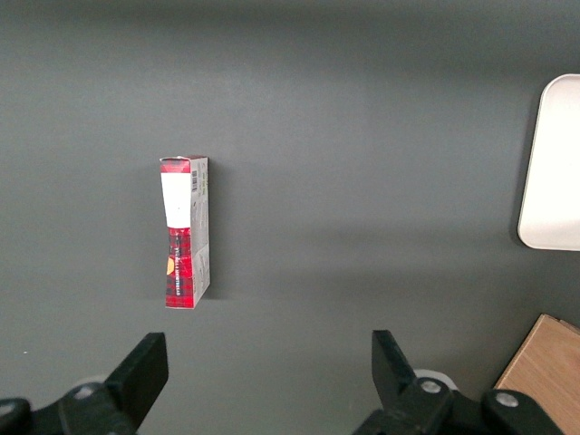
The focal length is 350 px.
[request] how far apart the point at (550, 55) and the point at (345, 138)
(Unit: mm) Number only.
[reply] 313
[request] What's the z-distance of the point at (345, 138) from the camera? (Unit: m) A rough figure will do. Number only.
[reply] 0.52
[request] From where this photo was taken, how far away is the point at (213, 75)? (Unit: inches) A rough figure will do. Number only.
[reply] 20
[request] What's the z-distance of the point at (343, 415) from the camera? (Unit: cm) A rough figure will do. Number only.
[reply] 61
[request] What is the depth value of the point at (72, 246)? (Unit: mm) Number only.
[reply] 545
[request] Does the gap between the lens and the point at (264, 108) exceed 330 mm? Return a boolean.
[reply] True
